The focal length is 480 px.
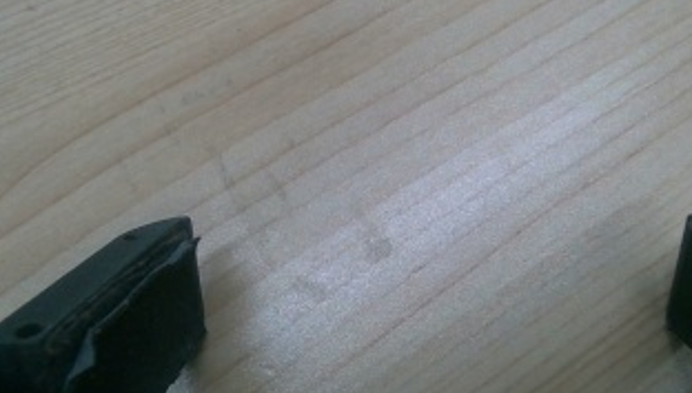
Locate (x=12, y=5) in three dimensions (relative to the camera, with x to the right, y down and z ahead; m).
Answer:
(-0.086, -0.050, 0.133)

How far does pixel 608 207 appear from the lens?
0.102m

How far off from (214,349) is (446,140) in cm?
6.7

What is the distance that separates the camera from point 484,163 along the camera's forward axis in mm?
108

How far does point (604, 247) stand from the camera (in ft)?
0.326

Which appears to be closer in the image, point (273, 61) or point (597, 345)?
point (597, 345)

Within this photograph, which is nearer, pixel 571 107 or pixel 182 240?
pixel 182 240

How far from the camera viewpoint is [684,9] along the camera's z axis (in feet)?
0.389

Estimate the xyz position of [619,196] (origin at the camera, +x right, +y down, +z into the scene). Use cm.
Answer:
(6.1, 0.0, 10.3)

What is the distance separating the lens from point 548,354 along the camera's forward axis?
0.305 ft

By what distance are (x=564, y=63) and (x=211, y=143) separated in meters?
0.087

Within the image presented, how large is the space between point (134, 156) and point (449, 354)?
83mm

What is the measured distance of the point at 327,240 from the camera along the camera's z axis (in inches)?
4.12

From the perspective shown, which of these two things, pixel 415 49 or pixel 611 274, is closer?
pixel 611 274

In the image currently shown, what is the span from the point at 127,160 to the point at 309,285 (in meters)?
0.052

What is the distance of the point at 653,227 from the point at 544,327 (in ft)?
0.111

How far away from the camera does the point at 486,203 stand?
0.343 feet

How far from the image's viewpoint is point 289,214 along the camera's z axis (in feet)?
0.352

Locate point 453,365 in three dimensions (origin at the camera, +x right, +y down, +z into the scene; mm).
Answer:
(22, 34, 94)

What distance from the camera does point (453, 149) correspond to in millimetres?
110

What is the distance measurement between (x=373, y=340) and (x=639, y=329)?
0.055 metres
